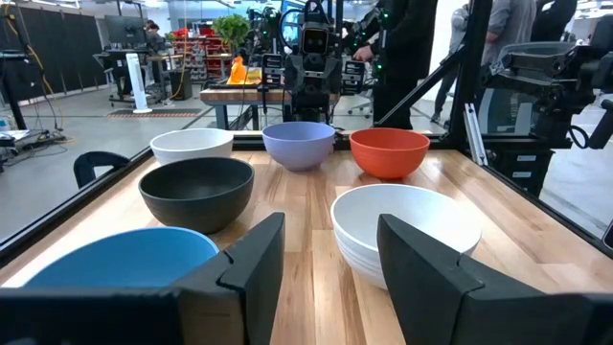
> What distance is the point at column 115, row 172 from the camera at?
Close to 57.7 centimetres.
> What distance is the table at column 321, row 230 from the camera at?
Close to 42.4 centimetres.
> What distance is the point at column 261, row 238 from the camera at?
Close to 8.3 centimetres.
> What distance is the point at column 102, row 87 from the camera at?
Close to 519.6 centimetres.
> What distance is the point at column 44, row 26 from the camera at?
Close to 415.7 centimetres.
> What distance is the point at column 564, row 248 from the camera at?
Close to 38.4 centimetres.
